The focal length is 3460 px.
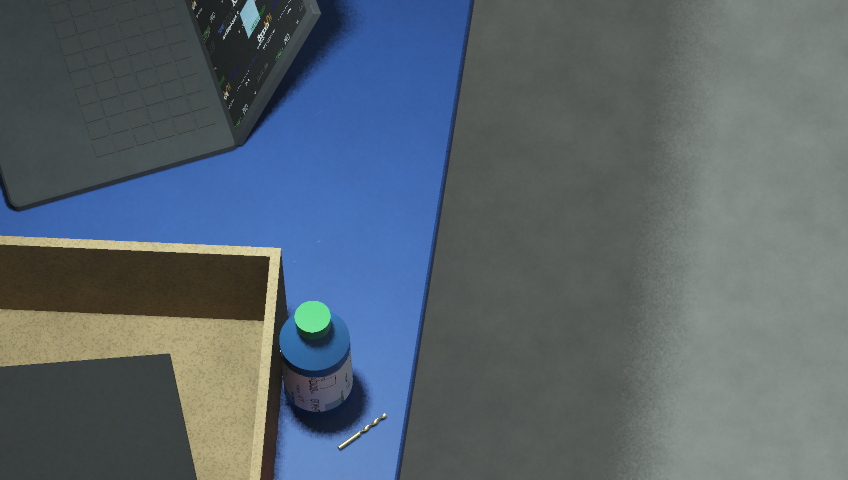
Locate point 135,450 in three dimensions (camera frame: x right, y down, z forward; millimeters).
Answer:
(-242, 176, 2899)

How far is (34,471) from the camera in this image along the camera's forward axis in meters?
2.87

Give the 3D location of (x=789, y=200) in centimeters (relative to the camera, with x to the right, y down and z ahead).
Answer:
(43.3, -4.7, 409.8)

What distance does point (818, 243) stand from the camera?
406.8cm

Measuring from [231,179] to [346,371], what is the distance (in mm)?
258

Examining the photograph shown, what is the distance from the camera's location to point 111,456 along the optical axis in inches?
113.82

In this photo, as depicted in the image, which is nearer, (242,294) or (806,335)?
(242,294)

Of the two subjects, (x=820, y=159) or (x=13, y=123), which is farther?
(x=820, y=159)

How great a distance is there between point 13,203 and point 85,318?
0.13 m

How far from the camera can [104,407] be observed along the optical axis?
9.571 feet

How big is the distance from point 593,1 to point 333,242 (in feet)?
4.05

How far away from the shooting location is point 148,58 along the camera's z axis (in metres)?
3.16

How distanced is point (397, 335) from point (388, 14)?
0.34 m

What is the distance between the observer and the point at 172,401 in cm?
293.4

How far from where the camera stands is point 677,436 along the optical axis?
3.95 metres

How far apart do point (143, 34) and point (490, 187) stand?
3.292ft

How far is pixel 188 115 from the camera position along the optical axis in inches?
123.25

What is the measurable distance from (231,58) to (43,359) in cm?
32.5

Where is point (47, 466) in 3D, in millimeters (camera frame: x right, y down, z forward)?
(-313, 188, 2873)

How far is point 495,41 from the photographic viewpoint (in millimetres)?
4214
